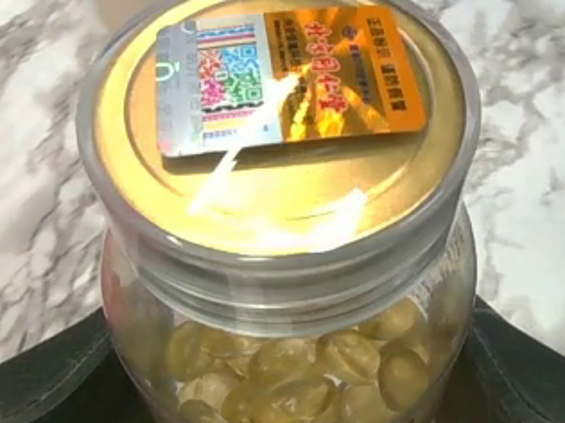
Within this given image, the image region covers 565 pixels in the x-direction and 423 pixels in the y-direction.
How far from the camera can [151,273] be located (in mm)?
70

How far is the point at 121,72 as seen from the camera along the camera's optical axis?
0.234 ft

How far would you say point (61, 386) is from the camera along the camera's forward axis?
88 millimetres

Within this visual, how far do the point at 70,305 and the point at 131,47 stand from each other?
1.249 ft

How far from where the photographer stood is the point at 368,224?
6.2 cm

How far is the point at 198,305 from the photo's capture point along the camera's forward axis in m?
0.072

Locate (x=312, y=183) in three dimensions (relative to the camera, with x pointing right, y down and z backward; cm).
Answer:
(0.3, -0.2, -6.2)

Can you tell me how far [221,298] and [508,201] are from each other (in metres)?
0.454

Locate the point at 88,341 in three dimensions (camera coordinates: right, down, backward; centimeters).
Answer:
(-2.8, 1.9, -10.4)

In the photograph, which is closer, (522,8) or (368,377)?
(368,377)

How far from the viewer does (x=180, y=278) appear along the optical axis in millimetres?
68

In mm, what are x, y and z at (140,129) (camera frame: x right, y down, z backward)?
(-13, -8, -67)

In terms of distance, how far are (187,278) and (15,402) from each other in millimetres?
29

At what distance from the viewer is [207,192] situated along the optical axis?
62 mm

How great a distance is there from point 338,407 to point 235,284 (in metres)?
0.030

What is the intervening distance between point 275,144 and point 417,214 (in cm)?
1.4

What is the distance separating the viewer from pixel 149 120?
67 mm

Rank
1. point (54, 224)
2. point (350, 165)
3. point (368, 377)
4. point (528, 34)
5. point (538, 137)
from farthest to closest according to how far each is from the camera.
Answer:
point (528, 34), point (538, 137), point (54, 224), point (368, 377), point (350, 165)

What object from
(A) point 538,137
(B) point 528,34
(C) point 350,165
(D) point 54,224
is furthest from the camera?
(B) point 528,34

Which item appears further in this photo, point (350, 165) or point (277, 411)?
point (277, 411)

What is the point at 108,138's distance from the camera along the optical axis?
0.068 metres

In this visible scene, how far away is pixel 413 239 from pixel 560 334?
0.413 meters

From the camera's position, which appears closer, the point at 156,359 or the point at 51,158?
the point at 156,359
